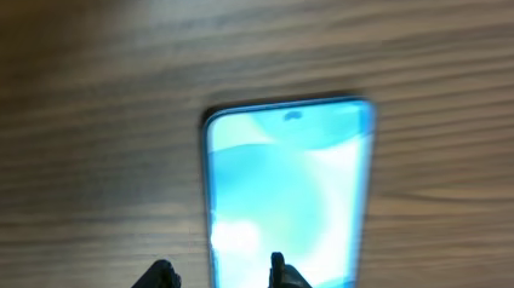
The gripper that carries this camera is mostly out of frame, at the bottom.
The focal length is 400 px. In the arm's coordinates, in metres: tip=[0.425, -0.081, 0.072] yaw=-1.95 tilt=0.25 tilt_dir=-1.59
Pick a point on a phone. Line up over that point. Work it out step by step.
Phone: at (287, 149)
Spot straight below the gripper: (180, 152)
Gap right in the picture: about 0.046 m
Gap up in the picture: about 0.000 m
Picture right, in the arm's axes = (cos(yaw), sin(yaw)) = (cos(-1.95), sin(-1.95)) = (-0.370, -0.929)
Picture up, in the arm's axes = (-sin(yaw), cos(yaw)) = (0.929, -0.370)
Move = gap right * picture right + gap up * picture up = 0.046 * (-0.370, -0.929) + 0.000 * (0.929, -0.370) = (-0.017, -0.043) m
Target = tip + move = (0.425, -0.081) + (-0.017, -0.043) = (0.408, -0.124) m
Length of the move = sqrt((-0.017)^2 + (-0.043)^2) = 0.046 m
Lined up before the move (within 0.02 m)? 0.046 >= 0.02, so no
